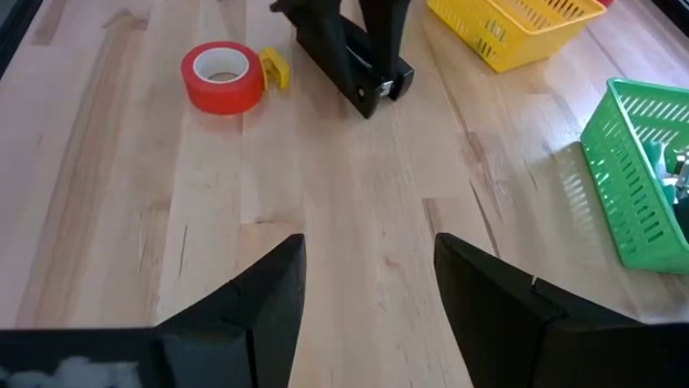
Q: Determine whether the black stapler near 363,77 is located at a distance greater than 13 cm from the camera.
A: Yes.
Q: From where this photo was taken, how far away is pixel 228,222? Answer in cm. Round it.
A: 24
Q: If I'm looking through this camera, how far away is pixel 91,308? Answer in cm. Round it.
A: 20
